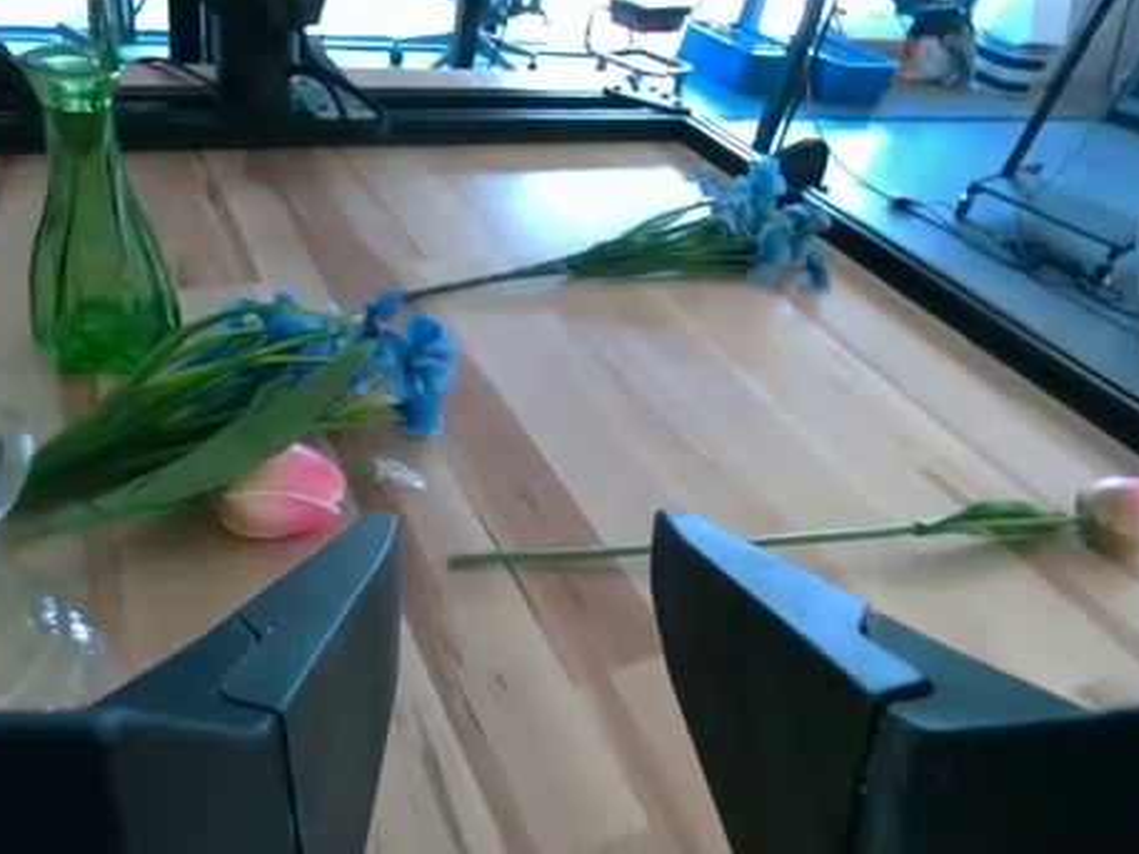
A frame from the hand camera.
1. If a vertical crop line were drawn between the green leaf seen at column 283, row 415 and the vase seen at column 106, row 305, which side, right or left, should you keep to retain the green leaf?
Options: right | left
right
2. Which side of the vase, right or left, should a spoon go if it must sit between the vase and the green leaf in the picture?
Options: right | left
right
